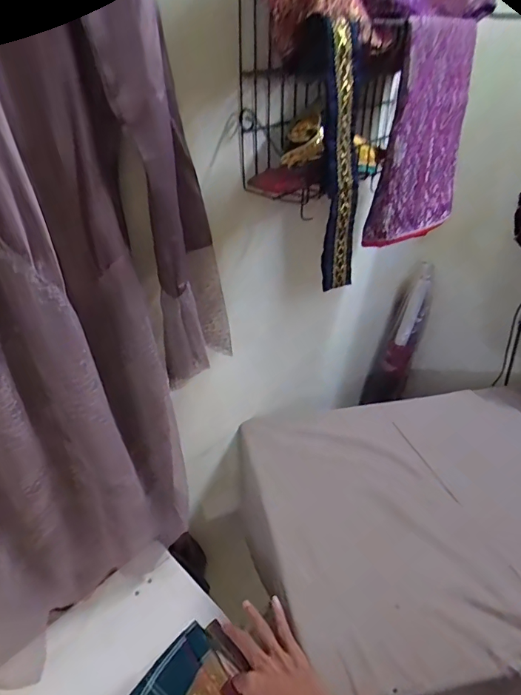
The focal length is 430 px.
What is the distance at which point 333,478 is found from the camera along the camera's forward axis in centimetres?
71.4

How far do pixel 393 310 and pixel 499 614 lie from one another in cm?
69.5

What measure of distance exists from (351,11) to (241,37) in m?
0.125

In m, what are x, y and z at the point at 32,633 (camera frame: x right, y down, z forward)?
(-0.295, 0.372, 0.550)

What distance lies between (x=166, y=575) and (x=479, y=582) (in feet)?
1.556

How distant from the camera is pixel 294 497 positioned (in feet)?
2.253

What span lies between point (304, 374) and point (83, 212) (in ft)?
1.798

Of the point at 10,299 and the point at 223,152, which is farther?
the point at 223,152

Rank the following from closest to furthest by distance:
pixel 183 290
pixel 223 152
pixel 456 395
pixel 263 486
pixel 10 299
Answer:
pixel 10 299 < pixel 183 290 < pixel 223 152 < pixel 263 486 < pixel 456 395

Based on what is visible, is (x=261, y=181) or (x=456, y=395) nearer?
(x=261, y=181)

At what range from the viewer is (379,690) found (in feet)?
1.547

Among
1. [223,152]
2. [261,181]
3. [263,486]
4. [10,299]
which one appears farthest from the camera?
[263,486]

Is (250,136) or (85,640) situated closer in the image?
(250,136)

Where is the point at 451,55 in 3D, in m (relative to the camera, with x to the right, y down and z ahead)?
(0.285, -0.435, 0.635)

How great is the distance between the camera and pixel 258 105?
0.553 meters

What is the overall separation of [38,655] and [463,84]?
102.1 cm

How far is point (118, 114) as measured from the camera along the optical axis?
1.193 feet

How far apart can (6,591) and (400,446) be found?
0.612 meters

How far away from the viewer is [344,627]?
0.524m

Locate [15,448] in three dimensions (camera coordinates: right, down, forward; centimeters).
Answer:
(-25.2, 10.4, 43.6)

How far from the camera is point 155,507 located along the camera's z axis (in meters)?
0.654

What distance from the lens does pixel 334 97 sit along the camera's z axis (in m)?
0.448

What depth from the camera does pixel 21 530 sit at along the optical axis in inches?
19.24
